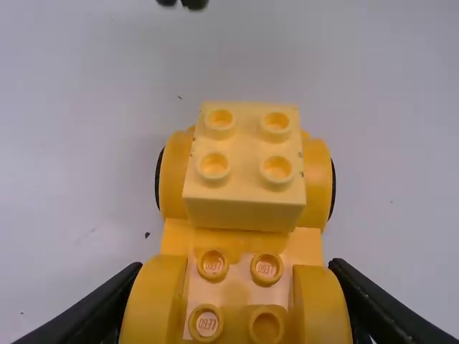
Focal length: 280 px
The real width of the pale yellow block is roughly 1.2 inches.
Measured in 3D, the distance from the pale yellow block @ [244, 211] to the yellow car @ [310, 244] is 1.1 inches.
